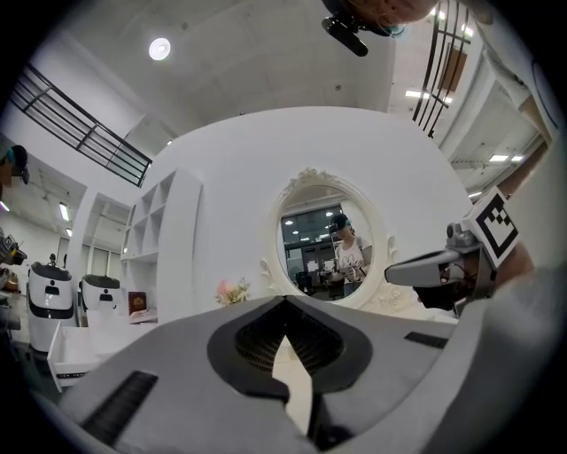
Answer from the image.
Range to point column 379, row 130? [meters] 0.693 meters
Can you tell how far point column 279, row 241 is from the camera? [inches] 26.6 inches
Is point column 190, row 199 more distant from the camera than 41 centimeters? yes
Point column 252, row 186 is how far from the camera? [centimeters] 83.6 centimeters
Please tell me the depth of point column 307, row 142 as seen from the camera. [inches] 32.5 inches
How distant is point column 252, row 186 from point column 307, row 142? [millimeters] 488 millimeters
